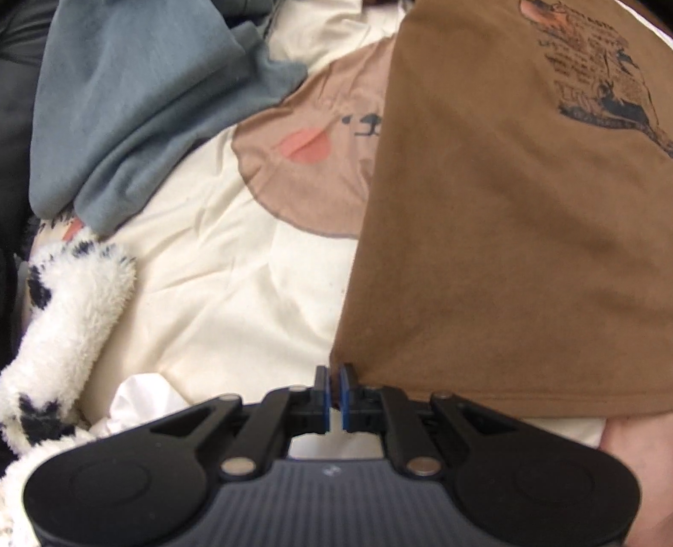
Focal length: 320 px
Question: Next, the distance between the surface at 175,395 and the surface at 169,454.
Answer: 13.5 centimetres.

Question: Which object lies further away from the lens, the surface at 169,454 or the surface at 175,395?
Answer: The surface at 175,395.

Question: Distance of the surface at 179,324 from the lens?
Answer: 17.8 centimetres.

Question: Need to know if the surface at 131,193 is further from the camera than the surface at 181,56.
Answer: Yes.

